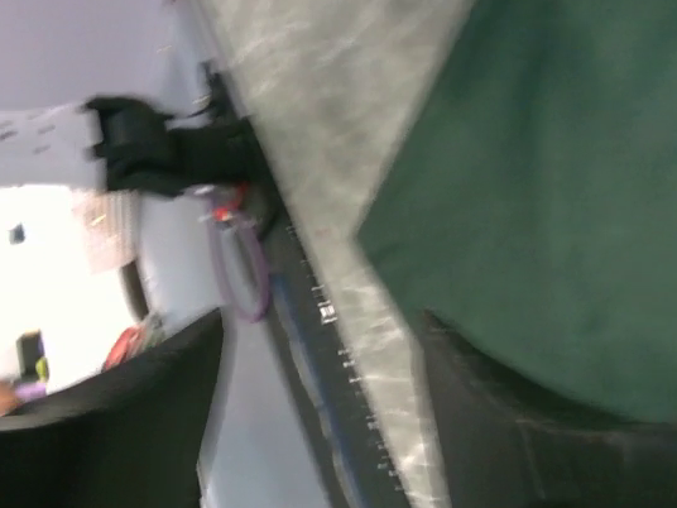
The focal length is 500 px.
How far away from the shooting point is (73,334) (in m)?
2.286

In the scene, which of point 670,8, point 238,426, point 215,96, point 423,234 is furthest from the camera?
point 238,426

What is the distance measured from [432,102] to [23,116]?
33.7 centimetres

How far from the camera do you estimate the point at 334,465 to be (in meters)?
0.437

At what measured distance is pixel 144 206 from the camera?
90.5 centimetres

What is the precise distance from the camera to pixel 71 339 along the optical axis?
2.287 metres

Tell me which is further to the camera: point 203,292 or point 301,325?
point 203,292

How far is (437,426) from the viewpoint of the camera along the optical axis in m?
0.108

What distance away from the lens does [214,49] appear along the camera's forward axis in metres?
0.571

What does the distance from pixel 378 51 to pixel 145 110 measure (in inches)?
9.45

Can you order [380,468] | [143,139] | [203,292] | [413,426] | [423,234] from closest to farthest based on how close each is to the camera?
[423,234] < [413,426] < [380,468] < [143,139] < [203,292]

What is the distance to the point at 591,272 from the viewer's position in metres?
0.228

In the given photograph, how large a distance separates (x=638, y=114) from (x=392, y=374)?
232 mm

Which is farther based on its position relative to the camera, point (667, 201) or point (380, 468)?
point (380, 468)

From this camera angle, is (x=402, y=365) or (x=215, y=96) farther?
(x=215, y=96)

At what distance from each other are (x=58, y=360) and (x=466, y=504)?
2574 mm

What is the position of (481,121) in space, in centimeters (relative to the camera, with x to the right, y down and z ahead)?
(7.8, -7.2, 27.0)

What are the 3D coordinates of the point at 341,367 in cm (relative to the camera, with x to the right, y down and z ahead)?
(0.3, 9.5, 41.8)

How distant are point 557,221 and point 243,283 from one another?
1.284 ft

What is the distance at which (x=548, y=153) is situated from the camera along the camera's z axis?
0.241 metres

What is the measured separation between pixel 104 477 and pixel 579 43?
24.3 centimetres

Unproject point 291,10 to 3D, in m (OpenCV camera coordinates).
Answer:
(-0.041, -0.208, 0.425)

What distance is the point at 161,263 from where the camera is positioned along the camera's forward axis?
85.5cm
